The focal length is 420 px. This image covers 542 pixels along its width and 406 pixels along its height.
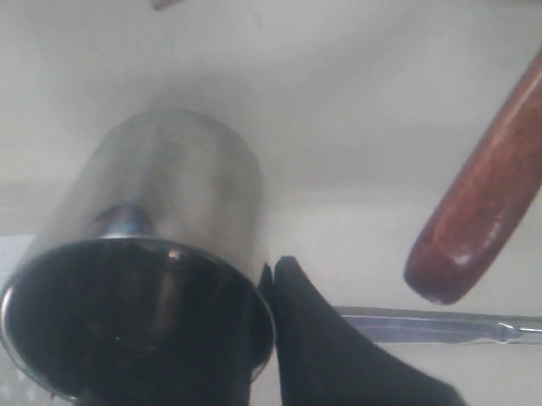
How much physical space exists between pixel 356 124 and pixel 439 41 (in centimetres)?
4.0

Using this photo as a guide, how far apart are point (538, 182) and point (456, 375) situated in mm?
159

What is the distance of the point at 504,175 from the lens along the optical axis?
79mm

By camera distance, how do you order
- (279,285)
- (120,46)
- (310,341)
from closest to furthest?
1. (310,341)
2. (279,285)
3. (120,46)

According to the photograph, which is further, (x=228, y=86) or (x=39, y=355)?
(x=228, y=86)

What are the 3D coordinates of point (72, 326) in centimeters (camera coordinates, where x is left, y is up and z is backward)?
(5.9, -4.3, -12.7)

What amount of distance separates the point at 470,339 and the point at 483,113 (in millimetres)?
105

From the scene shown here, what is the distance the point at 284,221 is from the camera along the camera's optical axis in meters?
0.184

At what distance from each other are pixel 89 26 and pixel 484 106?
0.491 feet

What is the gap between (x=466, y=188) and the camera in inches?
3.22

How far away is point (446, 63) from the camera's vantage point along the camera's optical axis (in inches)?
5.71

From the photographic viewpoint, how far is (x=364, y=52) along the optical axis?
0.150m

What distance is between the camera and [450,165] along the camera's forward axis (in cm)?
16.0

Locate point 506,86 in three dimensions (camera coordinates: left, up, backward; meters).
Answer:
(-0.081, 0.033, -0.144)

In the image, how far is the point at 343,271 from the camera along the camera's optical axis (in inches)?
7.48

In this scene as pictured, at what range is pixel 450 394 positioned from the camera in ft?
0.179

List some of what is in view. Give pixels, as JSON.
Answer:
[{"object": "cup", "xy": [162, 245]}]

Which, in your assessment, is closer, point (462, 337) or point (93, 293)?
point (93, 293)
